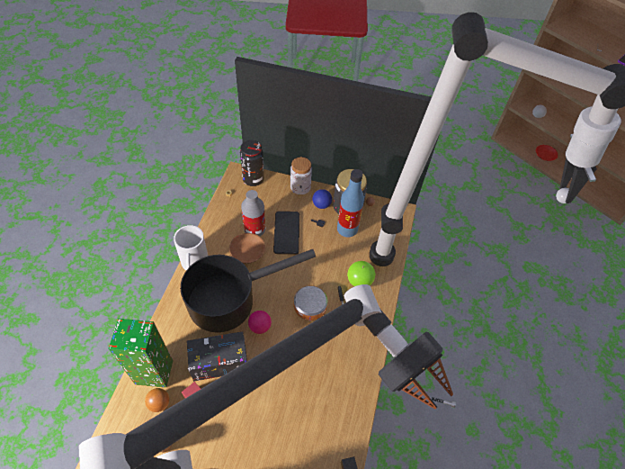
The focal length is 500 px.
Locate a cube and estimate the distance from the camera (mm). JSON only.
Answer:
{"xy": [349, 466], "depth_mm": 1045}

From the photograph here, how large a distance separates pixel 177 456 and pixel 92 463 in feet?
0.69

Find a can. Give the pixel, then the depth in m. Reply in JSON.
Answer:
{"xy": [310, 302], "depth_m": 1.255}

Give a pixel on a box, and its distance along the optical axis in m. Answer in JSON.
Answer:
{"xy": [216, 356], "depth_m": 1.125}

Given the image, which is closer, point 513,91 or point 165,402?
point 165,402

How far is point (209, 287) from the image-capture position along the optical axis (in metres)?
1.30

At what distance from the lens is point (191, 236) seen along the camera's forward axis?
4.323ft

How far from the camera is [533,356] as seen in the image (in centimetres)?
215.8

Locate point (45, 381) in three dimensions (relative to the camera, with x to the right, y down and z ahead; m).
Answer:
(-1.069, 0.587, 2.003)

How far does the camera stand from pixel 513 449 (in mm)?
1931

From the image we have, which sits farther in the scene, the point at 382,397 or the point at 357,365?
the point at 382,397

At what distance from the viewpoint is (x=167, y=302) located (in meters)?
1.28

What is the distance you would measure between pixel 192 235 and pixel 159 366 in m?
0.37

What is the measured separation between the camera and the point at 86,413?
76.30 inches

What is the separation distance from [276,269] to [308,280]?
133 millimetres

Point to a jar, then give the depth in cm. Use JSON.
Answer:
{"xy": [252, 163], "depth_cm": 142.4}

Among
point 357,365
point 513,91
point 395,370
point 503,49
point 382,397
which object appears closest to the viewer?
point 503,49

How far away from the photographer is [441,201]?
2.63m

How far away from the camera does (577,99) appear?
2.41 meters

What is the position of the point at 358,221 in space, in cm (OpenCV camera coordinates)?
(12.5, -3.4, 137.8)

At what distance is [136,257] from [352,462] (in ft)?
5.35
